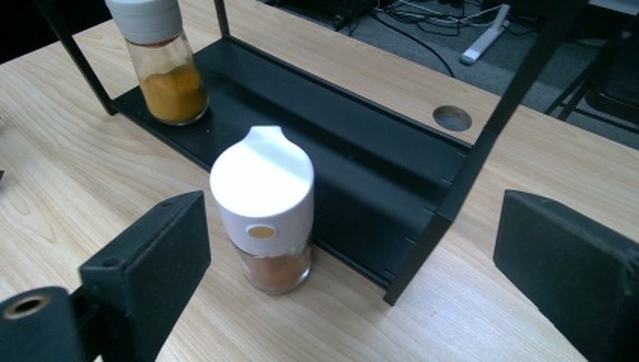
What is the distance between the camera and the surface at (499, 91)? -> 1486 millimetres.
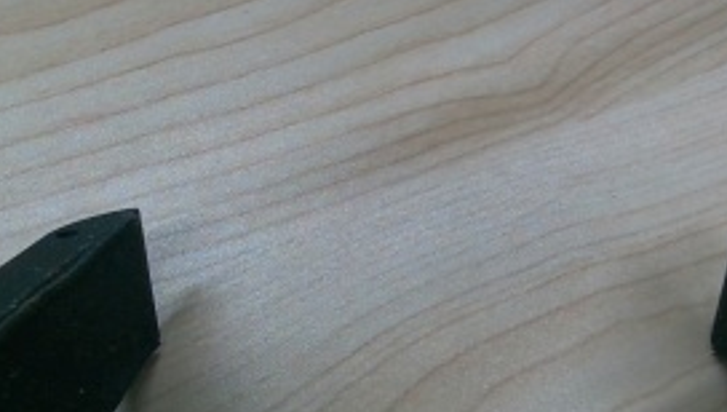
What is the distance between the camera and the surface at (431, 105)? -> 114 millimetres.
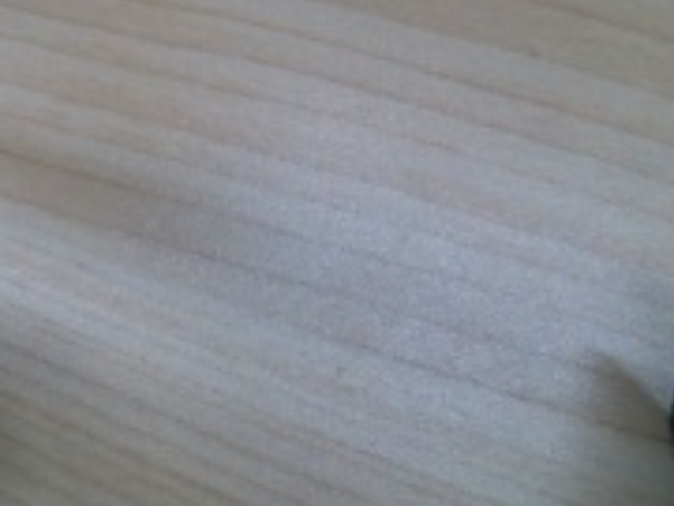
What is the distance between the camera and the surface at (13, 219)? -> 106 millimetres.
